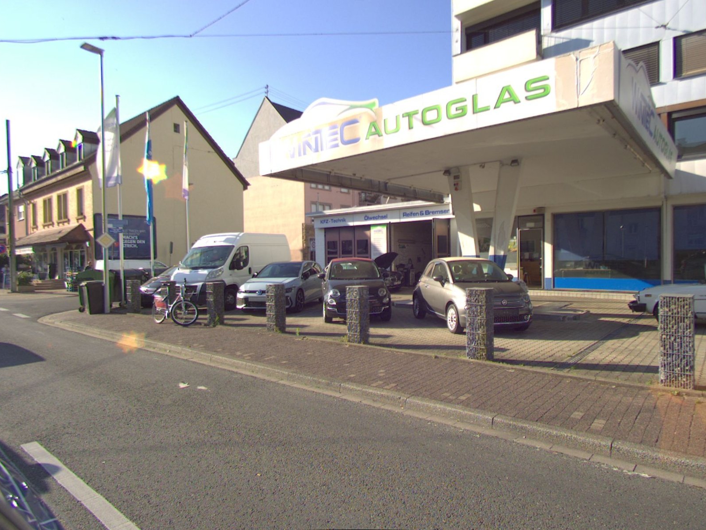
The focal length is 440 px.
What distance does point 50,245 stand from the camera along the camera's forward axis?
2942 cm

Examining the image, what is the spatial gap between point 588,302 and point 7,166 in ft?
104

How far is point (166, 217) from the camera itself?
31243 mm

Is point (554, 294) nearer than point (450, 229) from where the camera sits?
Yes

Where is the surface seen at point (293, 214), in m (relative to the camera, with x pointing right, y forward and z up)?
(-5.70, 42.12, 4.68)

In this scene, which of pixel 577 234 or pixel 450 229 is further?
pixel 450 229

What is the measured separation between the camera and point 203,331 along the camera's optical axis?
10077 mm

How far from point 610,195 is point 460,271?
7.15m

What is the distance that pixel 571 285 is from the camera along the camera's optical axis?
52.0 feet

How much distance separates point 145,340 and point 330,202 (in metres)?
35.6

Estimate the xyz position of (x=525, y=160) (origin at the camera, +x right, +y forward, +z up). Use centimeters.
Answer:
(453, 1143, 265)

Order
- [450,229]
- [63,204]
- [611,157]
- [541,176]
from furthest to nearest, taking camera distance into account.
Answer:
[63,204]
[450,229]
[541,176]
[611,157]

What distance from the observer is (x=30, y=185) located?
118ft

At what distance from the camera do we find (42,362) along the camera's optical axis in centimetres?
742

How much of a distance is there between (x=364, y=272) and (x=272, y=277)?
181 inches

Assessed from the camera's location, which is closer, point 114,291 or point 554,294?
point 554,294

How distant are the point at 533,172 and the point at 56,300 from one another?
76.2 ft

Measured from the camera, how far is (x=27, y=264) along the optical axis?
36.9 m

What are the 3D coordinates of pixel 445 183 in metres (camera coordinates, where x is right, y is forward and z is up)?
(3.19, 15.14, 2.73)

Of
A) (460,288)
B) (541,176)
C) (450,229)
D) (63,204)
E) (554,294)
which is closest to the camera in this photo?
(460,288)

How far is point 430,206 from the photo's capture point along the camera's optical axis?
20151mm

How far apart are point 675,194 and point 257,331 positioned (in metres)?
13.2

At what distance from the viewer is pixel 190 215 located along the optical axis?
32699 millimetres
